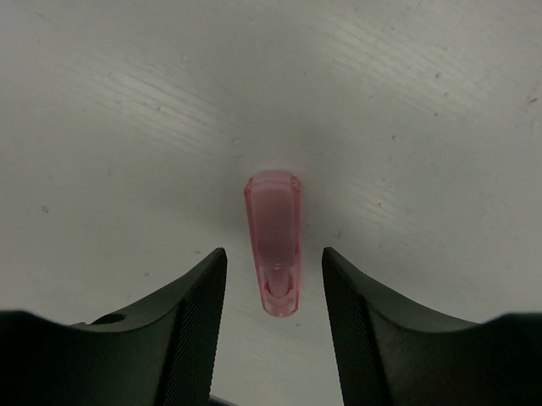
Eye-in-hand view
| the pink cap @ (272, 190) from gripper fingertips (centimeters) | 2.6 |
